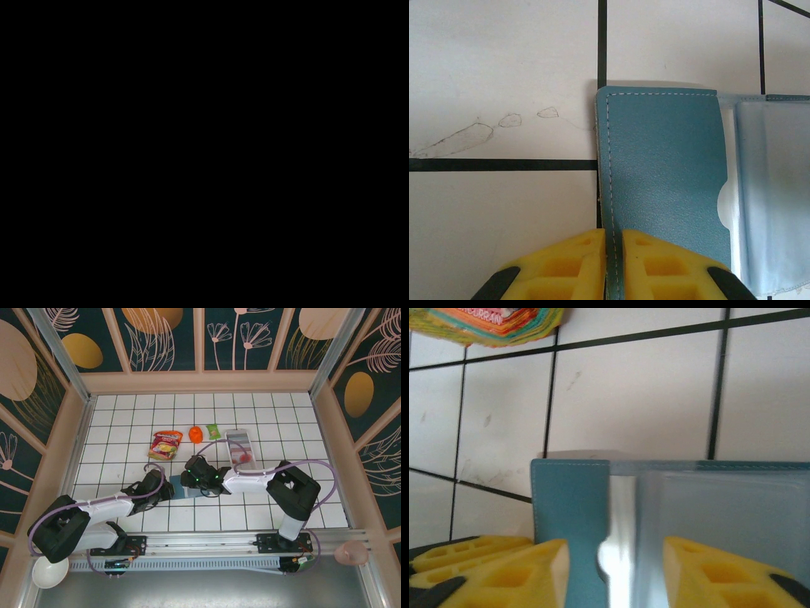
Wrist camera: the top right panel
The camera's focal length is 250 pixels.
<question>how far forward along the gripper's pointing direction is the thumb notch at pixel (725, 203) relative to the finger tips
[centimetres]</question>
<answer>It's 2.5 cm.</answer>
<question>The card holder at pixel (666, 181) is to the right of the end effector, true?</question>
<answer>yes</answer>
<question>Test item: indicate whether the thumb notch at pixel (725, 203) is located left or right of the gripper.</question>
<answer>Right.</answer>
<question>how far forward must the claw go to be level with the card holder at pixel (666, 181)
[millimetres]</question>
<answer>Roughly 15 mm ahead of the tips.</answer>
